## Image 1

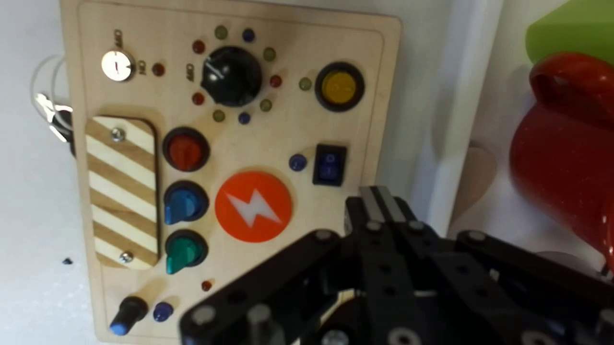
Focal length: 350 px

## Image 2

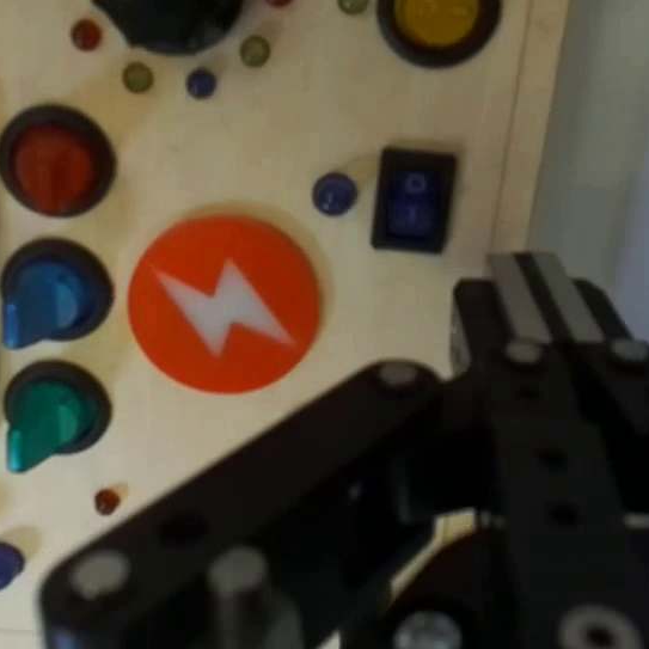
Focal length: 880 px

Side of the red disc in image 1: left.
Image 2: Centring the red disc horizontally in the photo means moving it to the right.
